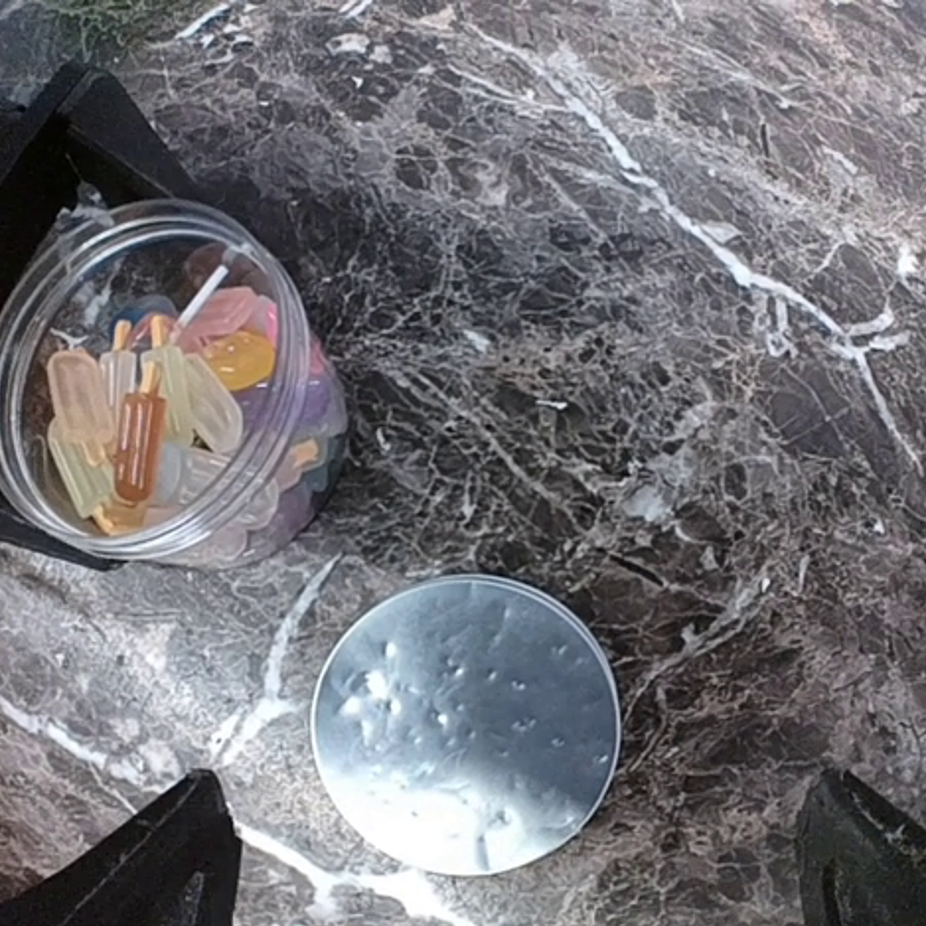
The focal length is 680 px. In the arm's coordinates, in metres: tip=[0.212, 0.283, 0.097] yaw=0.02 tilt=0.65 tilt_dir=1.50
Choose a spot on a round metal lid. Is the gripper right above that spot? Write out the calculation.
Round metal lid: pixel (468, 711)
Spot straight below the gripper: (498, 733)
Gap right in the picture ≈ -0.007 m
Gap up in the picture ≈ 0.006 m
Picture right, in the arm's axes = (cos(yaw), sin(yaw)) = (cos(0.02), sin(0.02)) = (1.000, 0.020)
Picture up, in the arm's axes = (-sin(yaw), cos(yaw)) = (-0.020, 1.000)
Move = gap right × picture right + gap up × picture up = -0.007 × (1.000, 0.020) + 0.006 × (-0.020, 1.000) = (-0.007, 0.006) m
Goal = tip + move = (0.212, 0.283) + (-0.007, 0.006) = (0.205, 0.289) m
Distance to move = √((-0.007)² + 0.006²) = 0.009 m
Lined up (within 0.02 m)? 0.009 < 0.02, so yes
